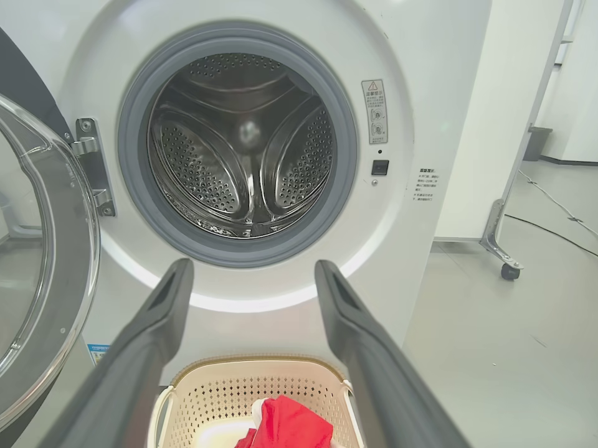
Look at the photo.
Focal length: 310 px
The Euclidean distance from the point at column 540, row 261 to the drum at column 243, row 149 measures 134.1 centimetres.
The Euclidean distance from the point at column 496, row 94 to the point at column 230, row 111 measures 97.1 centimetres.
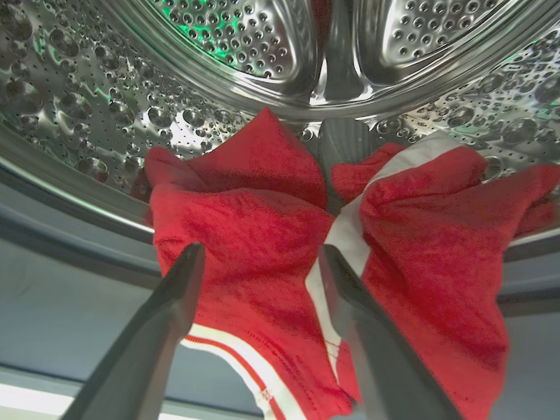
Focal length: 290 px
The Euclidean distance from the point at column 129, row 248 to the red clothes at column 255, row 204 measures 7.1 centimetres.
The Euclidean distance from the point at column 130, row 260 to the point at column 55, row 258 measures 3.3 centimetres.
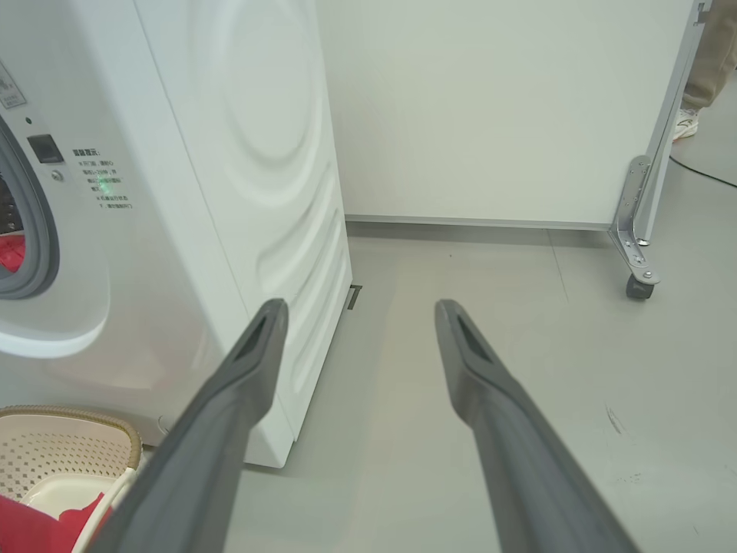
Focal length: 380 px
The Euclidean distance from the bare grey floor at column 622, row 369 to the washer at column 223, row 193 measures 71.7 centimetres.
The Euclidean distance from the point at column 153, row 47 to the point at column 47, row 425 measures 53.8 centimetres.
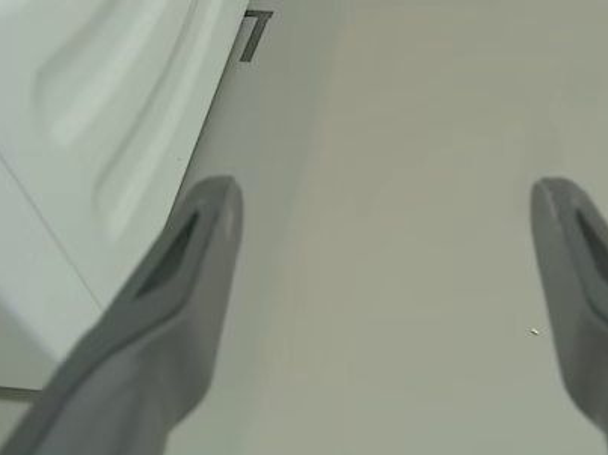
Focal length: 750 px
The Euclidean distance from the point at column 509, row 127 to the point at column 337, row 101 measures 16.9 centimetres.
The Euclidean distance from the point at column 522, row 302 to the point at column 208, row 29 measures 38.4 centimetres.
